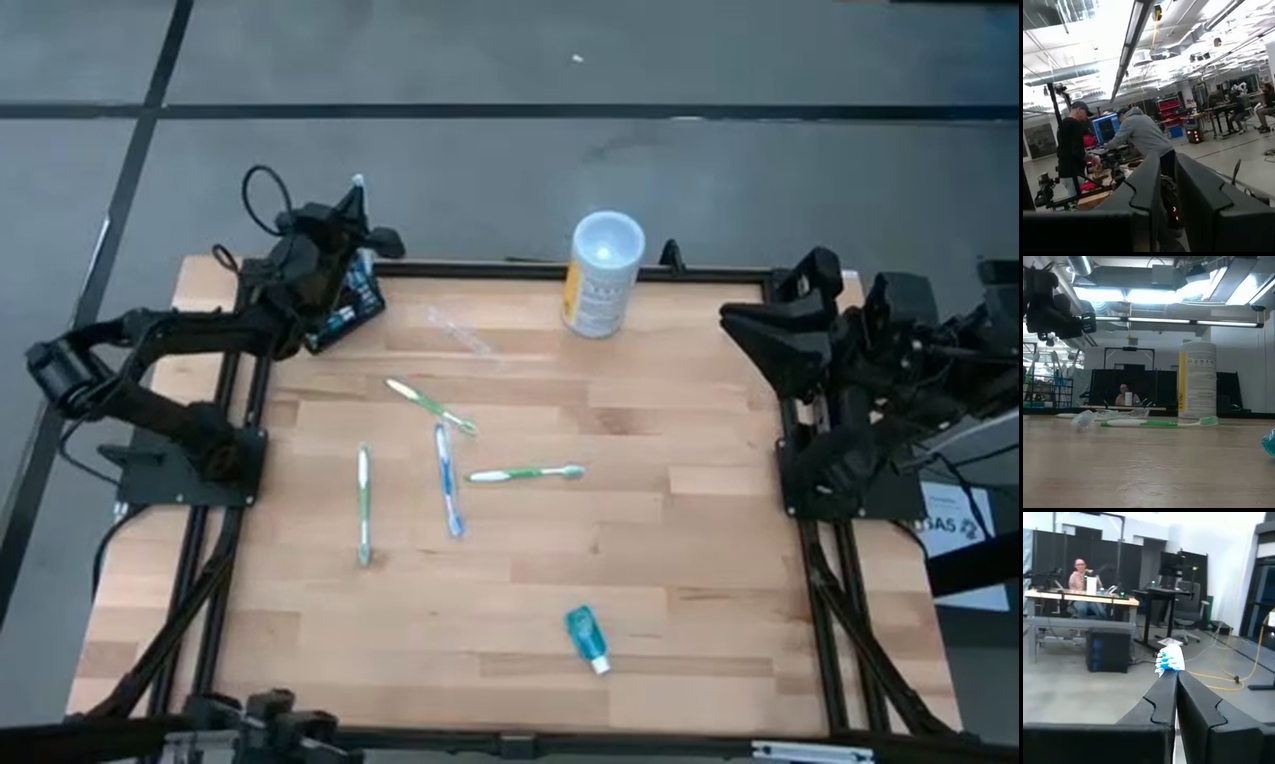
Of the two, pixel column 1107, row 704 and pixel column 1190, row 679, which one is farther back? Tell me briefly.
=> Pixel column 1107, row 704 sits farther back.
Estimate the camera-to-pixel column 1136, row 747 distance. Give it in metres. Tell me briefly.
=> I'd estimate 0.04 m.
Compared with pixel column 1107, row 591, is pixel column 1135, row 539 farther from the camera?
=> yes
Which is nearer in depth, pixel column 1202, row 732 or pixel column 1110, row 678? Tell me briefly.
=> It's pixel column 1202, row 732.
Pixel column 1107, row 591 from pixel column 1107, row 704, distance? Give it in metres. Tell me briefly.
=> They're about 1.51 m apart.
